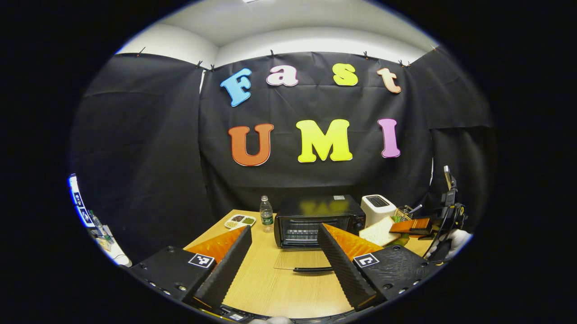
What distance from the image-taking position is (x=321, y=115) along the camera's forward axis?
2.660 feet

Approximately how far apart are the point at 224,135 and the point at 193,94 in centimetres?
44.2

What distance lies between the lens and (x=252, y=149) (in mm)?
862

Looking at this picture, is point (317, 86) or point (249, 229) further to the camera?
point (317, 86)

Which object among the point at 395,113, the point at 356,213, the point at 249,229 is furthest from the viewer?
the point at 395,113

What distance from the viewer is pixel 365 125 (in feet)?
2.570

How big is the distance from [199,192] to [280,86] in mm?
960

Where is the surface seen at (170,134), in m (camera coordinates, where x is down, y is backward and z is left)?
(-0.205, -0.632, 0.701)

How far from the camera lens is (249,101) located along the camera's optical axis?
826 millimetres

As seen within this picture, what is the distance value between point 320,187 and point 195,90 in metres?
1.151

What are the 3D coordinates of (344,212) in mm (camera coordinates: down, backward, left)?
(189, -450, -200)

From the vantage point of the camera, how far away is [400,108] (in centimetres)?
68.7

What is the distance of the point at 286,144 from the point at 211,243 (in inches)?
30.95

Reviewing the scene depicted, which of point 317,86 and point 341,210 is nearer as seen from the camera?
point 341,210

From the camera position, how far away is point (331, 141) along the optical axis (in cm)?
82.6

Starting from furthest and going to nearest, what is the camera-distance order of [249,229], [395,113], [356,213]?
[395,113], [356,213], [249,229]

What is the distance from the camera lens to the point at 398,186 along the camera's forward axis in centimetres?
76.5

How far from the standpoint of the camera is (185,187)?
2.399 feet

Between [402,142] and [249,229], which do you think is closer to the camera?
[249,229]

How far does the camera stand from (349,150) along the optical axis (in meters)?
0.816

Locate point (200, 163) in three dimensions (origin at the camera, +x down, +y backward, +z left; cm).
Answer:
(-1.3, -85.7, 58.8)

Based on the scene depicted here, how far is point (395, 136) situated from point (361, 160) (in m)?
0.324

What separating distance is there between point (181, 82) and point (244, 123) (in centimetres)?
61.6
